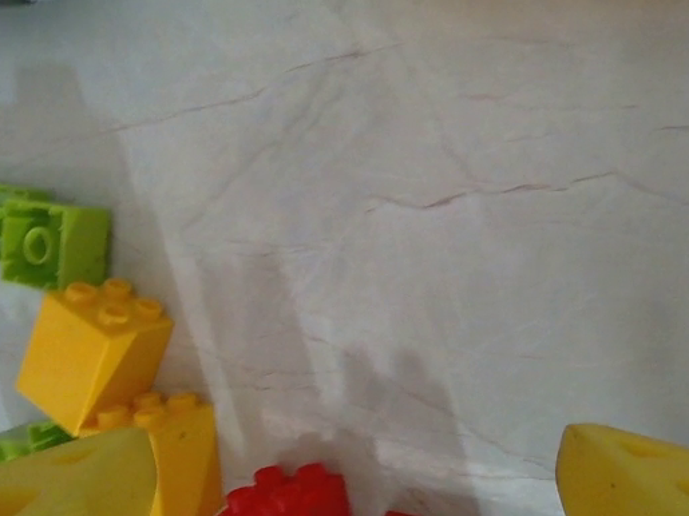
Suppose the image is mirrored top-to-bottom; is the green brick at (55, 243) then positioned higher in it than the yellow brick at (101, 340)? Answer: No
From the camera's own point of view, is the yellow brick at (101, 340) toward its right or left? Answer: Left
